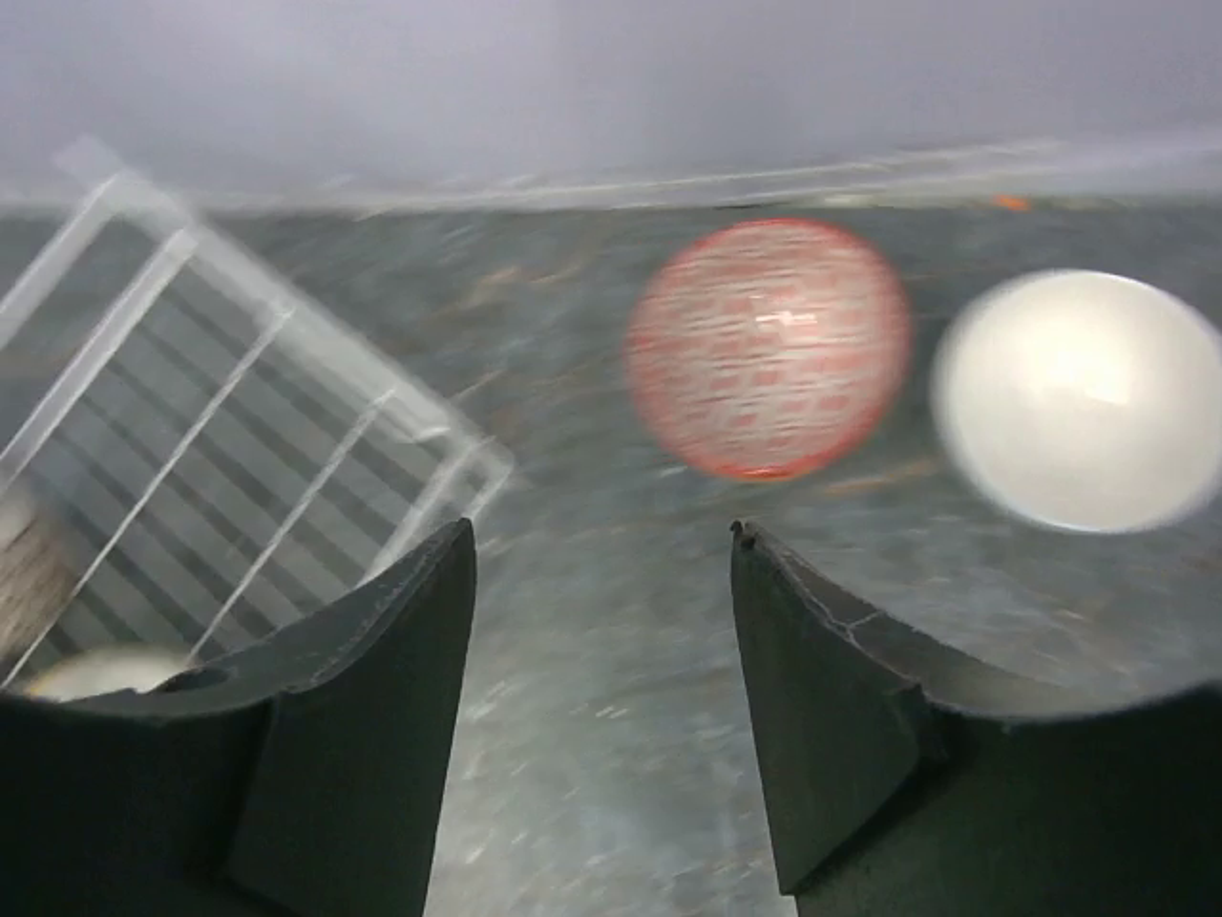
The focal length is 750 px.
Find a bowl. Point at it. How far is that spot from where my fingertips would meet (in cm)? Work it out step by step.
Where the fingertips would meet: at (601, 545), depth: about 14.9 cm
Bowl: at (1075, 396), depth: about 34.7 cm
Forward = object depth - fingertip depth = 34.7 - 14.9 = 19.8 cm
Right of the fingertips: about 22.0 cm
Down from the fingertips: about -4.7 cm
Distance = sqrt(forward^2 + right^2 + down^2) = sqrt(19.8^2 + 22.0^2 + (-4.7)^2) = 30.0 cm
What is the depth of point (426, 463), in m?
0.440
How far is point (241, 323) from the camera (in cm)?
48.6
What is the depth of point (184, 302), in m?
0.498
